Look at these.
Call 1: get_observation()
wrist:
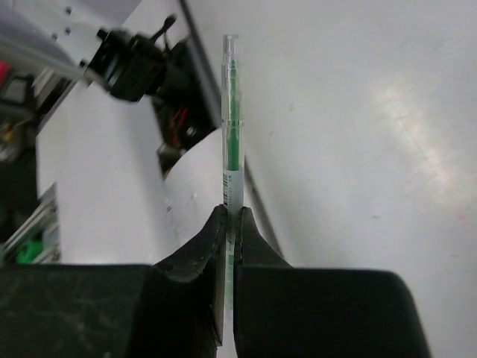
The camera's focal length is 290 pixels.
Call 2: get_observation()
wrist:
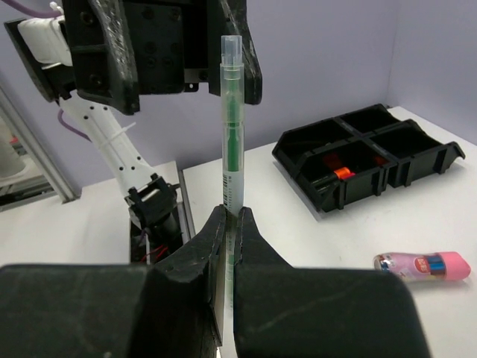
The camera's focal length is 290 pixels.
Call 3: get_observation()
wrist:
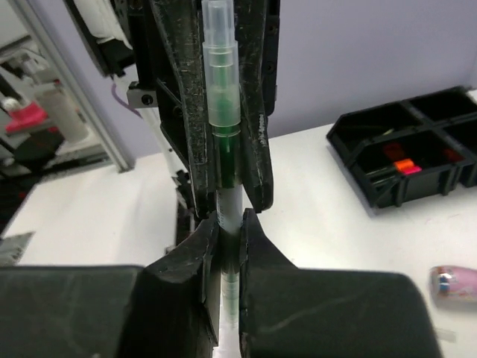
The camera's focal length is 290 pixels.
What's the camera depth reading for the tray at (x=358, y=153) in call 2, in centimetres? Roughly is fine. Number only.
67
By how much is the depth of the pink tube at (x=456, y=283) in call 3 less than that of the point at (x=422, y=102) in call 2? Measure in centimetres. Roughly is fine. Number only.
44
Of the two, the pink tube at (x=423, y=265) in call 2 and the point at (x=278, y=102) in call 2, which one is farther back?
point at (x=278, y=102) in call 2
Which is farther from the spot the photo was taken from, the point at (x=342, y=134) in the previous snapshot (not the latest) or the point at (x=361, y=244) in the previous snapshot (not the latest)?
point at (x=342, y=134) in the previous snapshot (not the latest)
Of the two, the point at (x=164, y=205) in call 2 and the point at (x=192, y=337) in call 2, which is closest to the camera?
point at (x=192, y=337) in call 2
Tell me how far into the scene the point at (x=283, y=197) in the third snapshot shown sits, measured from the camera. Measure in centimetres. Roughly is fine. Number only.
63
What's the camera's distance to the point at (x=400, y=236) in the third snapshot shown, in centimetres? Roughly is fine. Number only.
50
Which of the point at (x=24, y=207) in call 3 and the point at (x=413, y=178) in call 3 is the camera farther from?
point at (x=24, y=207) in call 3
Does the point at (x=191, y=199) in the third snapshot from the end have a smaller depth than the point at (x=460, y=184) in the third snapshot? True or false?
True.
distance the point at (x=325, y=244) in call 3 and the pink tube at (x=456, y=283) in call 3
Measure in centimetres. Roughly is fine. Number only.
20
